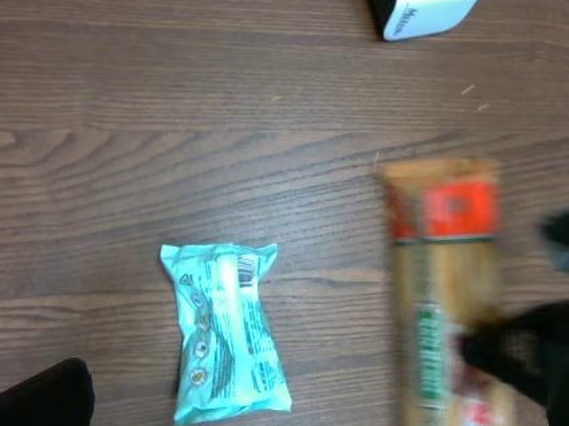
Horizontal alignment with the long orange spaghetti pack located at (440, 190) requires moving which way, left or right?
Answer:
Right
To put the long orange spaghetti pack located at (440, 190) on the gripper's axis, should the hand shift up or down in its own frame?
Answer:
Down
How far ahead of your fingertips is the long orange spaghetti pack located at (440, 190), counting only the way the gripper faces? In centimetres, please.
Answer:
26.7 centimetres
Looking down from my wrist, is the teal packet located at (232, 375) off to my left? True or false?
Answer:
True
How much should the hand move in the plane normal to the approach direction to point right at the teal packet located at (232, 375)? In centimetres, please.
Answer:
5.6 centimetres left, 15.3 centimetres down
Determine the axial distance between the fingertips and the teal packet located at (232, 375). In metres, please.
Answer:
0.158 metres
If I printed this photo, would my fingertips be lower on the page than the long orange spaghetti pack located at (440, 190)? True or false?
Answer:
True
